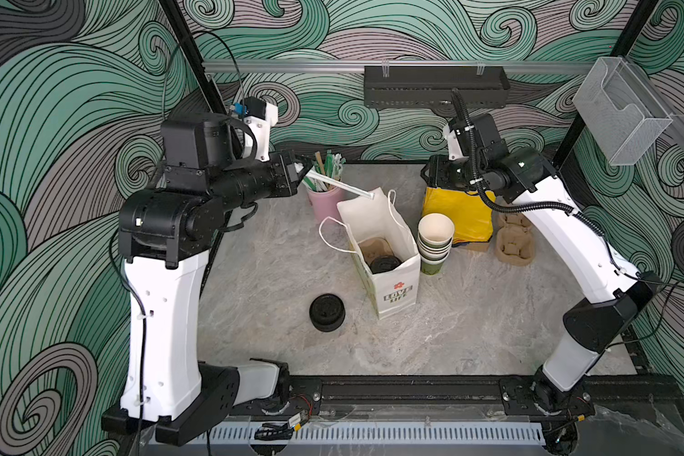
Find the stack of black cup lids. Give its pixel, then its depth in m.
(327, 311), 0.834 m
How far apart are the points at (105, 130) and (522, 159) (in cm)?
79.2
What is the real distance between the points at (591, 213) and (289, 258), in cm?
97.4
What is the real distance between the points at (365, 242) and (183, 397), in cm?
62.1
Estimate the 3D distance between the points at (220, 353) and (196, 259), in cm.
60.5
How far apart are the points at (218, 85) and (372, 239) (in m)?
0.680
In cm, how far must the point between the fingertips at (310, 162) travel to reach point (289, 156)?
9.8
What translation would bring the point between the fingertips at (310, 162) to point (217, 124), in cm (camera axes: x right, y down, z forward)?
-6.4, -2.9, -18.9
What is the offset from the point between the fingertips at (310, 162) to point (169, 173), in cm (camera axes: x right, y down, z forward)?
-11.5, 2.8, -19.6
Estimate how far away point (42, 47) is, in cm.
54.8
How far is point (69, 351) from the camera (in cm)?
58.5
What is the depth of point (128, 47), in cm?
72.2
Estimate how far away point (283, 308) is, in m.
0.889
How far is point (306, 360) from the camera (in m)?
0.804
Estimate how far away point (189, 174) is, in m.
0.370
